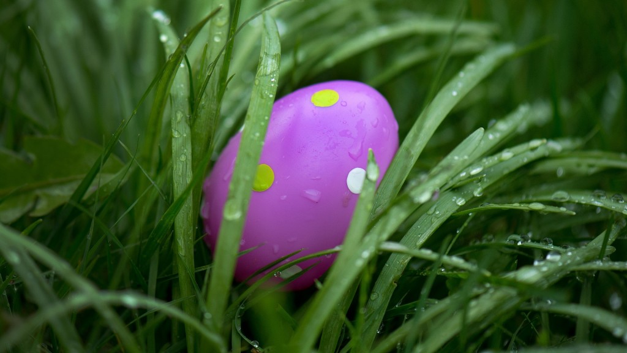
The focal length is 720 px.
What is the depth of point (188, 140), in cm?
18.1
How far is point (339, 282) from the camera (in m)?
0.156
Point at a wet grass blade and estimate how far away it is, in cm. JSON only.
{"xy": [244, 174], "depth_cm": 16.4}
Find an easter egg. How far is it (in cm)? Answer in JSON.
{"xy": [305, 177], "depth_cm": 18.0}
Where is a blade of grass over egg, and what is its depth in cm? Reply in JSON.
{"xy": [182, 176], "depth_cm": 17.9}
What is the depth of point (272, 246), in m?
0.184
